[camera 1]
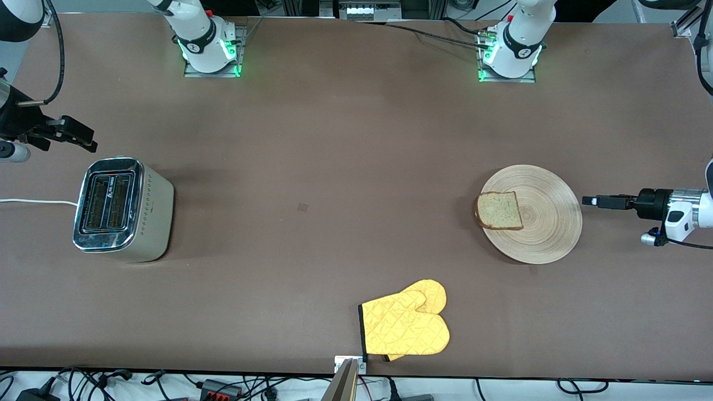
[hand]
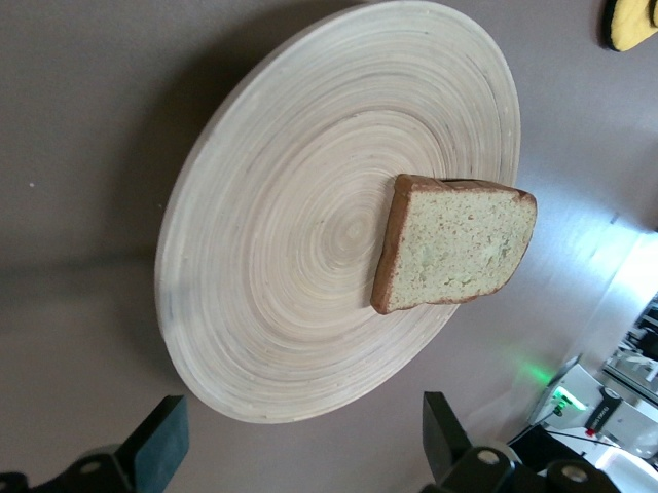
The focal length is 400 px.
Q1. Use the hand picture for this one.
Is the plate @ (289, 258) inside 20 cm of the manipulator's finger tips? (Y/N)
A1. Y.

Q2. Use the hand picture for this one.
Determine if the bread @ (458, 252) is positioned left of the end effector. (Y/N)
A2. N.

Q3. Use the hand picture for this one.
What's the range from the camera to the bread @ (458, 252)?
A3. 33 cm.

